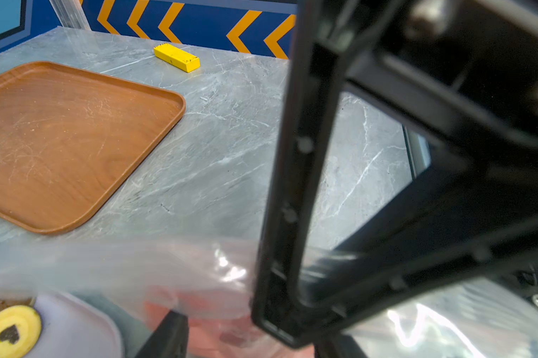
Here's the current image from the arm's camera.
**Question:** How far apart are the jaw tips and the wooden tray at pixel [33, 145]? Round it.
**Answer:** 33cm

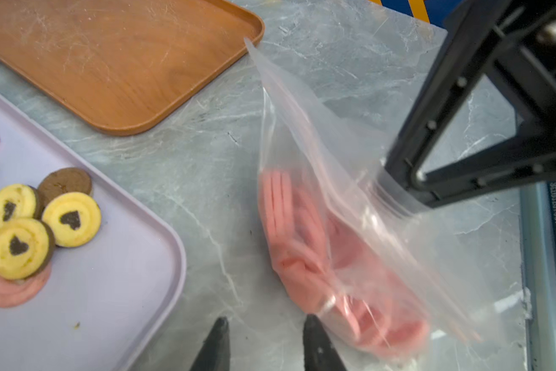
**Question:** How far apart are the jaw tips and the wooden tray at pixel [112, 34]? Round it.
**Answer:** 32cm

